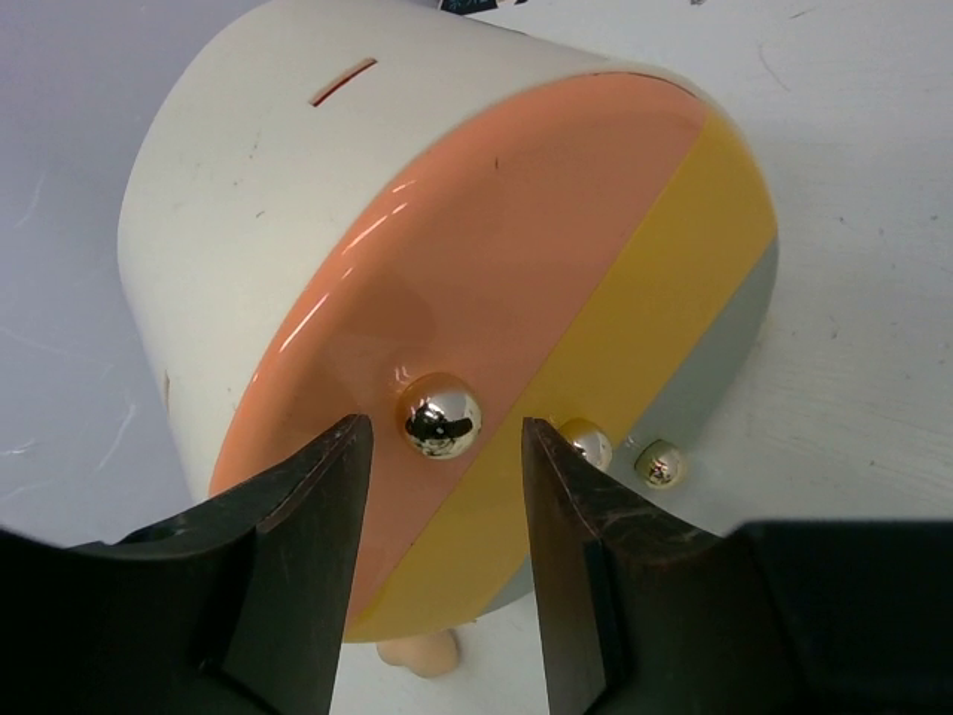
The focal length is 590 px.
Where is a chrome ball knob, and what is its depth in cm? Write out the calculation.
Location: (438, 410)
Edge pixels: (420, 378), (458, 454)
Apparent size = √((458 - 420)² + (454 - 378)²) = 85 px
Actual size ≈ 2.4 cm
Depth = focal length · actual size / apparent size = 590 · 2.4 / 85 = 16.7 cm
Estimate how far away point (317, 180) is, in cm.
14.3
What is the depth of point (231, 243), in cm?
15.9
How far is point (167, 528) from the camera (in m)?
0.078
